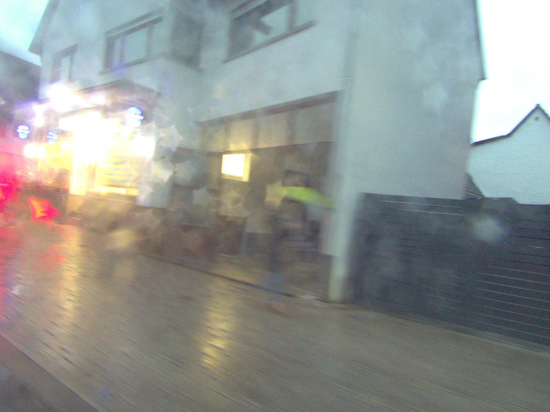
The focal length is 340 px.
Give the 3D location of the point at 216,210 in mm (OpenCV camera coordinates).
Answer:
(-1468, 105, 8513)

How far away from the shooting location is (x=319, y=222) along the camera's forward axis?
42.5 feet

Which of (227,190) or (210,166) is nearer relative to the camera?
(210,166)

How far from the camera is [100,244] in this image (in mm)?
8696

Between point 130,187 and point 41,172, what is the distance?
240 inches

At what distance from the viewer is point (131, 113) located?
8.42 metres

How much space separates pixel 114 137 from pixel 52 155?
163 inches

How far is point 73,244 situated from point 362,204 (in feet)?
23.1

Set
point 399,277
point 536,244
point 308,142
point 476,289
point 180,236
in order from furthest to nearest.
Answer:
point 180,236 → point 308,142 → point 399,277 → point 476,289 → point 536,244

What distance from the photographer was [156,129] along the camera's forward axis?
28.6 ft

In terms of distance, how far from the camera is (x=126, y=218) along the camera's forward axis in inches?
362

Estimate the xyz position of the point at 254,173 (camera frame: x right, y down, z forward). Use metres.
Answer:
(-0.65, -0.99, 10.90)

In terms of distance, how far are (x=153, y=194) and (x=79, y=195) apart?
470cm

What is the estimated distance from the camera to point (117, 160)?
9.99 meters

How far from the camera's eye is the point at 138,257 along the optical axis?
783 cm

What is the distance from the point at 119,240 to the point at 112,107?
12.4ft

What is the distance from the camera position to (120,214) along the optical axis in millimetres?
9411

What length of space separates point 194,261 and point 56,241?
3.50 meters

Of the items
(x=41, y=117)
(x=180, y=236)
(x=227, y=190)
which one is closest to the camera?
(x=180, y=236)

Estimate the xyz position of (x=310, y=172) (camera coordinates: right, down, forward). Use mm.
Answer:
(1324, -1181, 12610)

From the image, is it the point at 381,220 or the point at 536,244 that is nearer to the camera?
the point at 536,244

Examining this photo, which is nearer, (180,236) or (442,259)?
(442,259)

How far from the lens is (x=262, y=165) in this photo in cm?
1106
